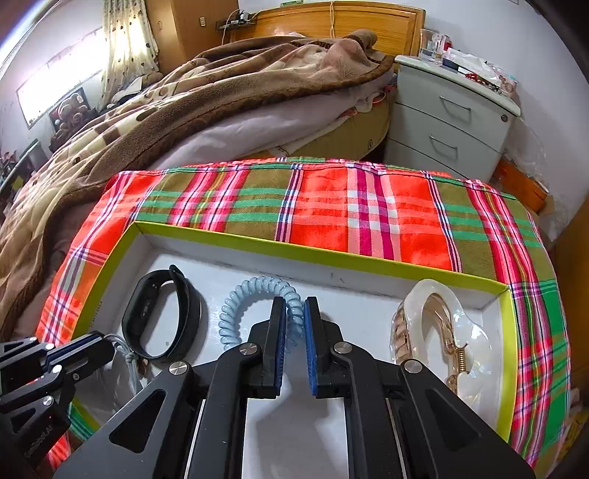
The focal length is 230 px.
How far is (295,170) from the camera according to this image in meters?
0.209

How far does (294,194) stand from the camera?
0.616ft

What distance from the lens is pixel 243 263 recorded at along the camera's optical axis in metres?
0.144

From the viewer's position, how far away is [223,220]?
0.580 ft

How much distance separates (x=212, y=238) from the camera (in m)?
0.137

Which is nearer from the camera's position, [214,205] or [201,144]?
[214,205]

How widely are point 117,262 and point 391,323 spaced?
0.199 meters

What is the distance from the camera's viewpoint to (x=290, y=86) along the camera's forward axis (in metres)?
0.394

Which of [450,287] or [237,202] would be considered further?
[237,202]

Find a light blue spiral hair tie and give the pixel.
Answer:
(254,287)

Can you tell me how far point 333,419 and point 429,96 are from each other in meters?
0.753

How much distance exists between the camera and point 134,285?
14.9cm

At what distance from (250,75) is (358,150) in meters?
0.394

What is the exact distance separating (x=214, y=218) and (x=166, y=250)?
0.048 m

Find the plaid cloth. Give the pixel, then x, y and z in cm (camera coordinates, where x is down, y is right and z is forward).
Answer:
(368, 206), at (-3.2, 6.0, 17.2)

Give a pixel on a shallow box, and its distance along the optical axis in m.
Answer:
[295, 251], 0.125 m

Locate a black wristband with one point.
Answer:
(184,306)

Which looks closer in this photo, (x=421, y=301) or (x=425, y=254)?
(x=421, y=301)

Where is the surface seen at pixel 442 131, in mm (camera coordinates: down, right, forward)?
(-353, 456, 511)

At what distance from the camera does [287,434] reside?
0.090 m

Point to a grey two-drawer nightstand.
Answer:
(453, 118)

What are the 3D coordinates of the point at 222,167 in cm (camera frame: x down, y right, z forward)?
(-8.6, -7.5, 22.4)
